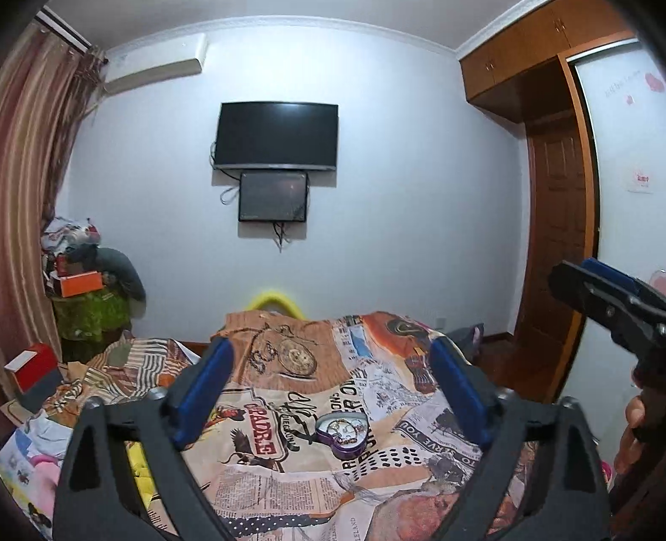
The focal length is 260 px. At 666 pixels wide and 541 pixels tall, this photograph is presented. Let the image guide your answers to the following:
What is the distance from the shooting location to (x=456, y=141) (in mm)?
1636

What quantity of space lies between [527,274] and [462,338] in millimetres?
950

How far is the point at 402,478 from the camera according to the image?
279mm

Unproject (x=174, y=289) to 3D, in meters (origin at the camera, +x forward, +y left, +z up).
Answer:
(1.460, 1.019, -0.124)

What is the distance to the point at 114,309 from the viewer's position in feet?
3.891

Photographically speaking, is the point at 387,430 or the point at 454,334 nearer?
the point at 387,430

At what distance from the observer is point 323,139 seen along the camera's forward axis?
1411 mm

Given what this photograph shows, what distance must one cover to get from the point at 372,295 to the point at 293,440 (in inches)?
53.40

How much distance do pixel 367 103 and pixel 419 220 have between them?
883mm

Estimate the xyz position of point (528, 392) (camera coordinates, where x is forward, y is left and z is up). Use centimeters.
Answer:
(122.3, -129.7, -81.5)

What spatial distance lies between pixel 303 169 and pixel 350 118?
0.489 meters

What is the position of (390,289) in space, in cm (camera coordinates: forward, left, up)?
(172.7, -38.7, -12.7)

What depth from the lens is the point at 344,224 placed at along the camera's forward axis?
1.596 metres

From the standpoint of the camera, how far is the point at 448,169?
1.659 metres

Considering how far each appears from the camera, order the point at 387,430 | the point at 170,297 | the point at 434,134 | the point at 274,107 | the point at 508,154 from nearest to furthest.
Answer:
the point at 387,430 → the point at 274,107 → the point at 170,297 → the point at 434,134 → the point at 508,154

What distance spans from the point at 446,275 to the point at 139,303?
2.205 meters

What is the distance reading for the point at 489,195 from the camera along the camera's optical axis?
1.760 meters

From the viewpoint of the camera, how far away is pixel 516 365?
156.8 cm

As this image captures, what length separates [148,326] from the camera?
146.2 cm

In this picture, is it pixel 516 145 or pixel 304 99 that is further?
pixel 516 145

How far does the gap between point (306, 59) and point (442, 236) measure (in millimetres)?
1592

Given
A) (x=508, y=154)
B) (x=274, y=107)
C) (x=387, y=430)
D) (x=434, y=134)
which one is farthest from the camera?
(x=508, y=154)

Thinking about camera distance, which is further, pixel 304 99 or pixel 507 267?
pixel 507 267
